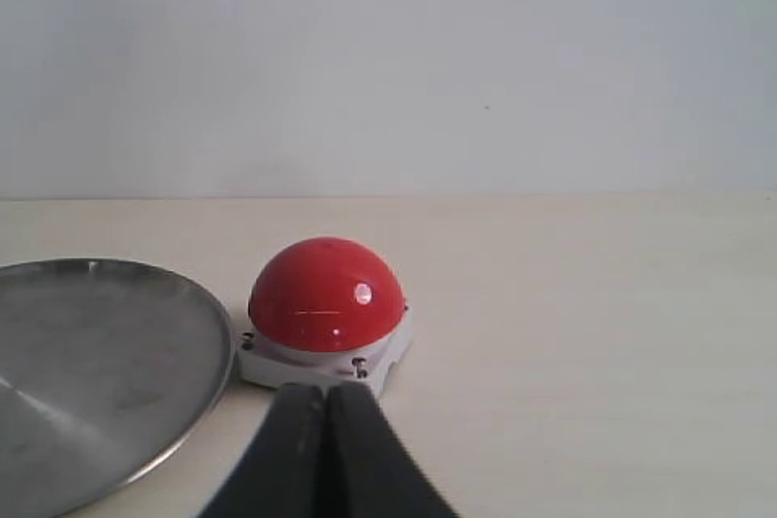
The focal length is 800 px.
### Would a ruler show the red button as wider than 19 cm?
Nope

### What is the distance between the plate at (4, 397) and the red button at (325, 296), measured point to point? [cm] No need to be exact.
20 cm

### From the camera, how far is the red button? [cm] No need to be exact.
45 cm

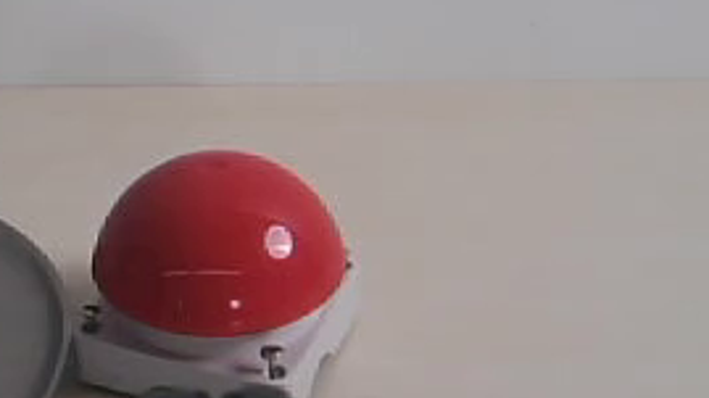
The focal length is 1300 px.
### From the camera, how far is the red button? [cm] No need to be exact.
45 cm

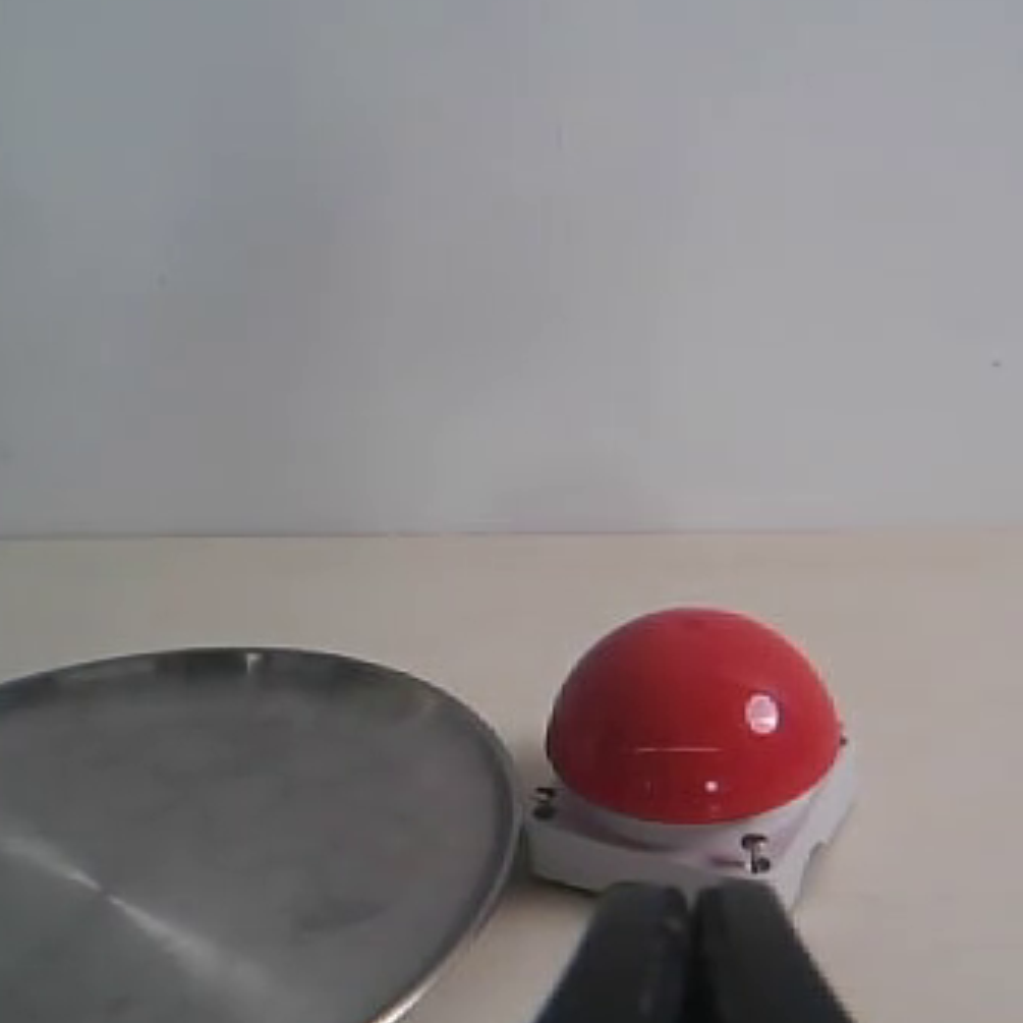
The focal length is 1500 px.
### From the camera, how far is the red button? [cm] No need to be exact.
45 cm

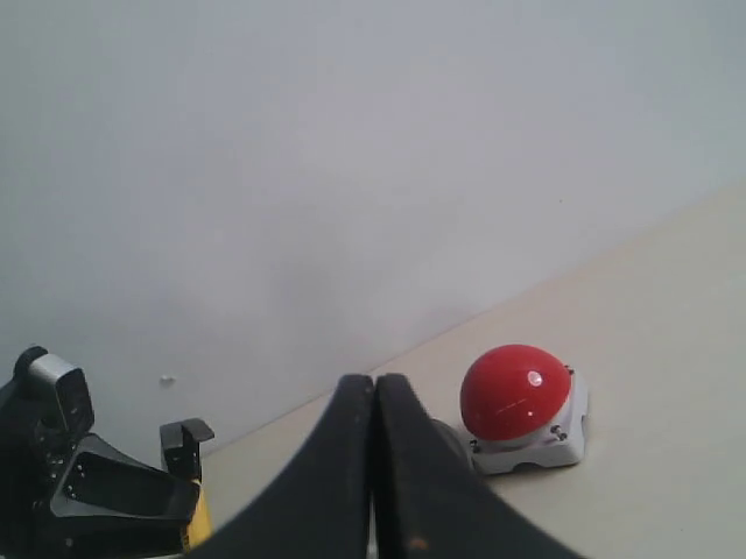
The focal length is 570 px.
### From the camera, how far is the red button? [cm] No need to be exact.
45 cm

